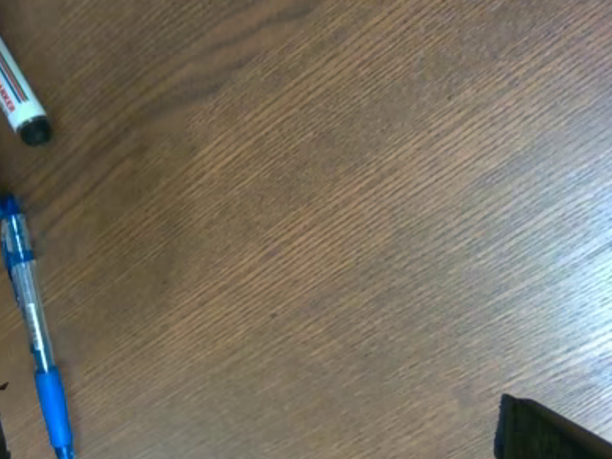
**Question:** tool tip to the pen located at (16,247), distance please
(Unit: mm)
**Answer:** 190 mm

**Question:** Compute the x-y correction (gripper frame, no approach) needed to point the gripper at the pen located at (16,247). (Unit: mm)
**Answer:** left 115 mm, then down 35 mm

